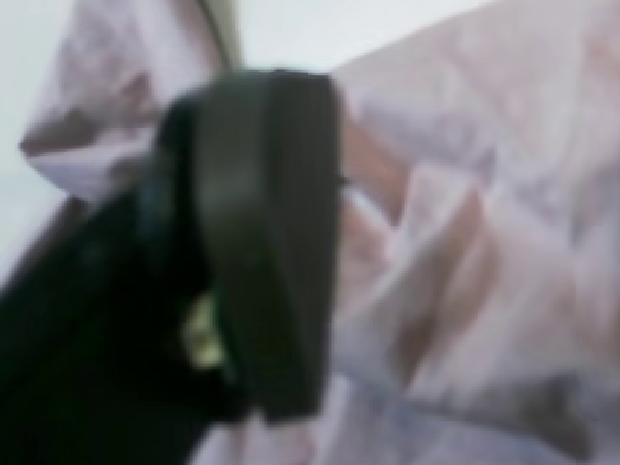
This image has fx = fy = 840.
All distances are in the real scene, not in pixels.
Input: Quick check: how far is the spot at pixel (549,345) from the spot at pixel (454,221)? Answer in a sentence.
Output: Measured in 3D, the distance from the spot at pixel (549,345) to the spot at pixel (454,221) is 4.7 cm.
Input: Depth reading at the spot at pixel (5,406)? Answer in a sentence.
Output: The distance from the camera to the spot at pixel (5,406) is 7.1 cm.
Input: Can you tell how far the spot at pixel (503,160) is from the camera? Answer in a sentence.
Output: The camera is separated from the spot at pixel (503,160) by 24.1 cm.
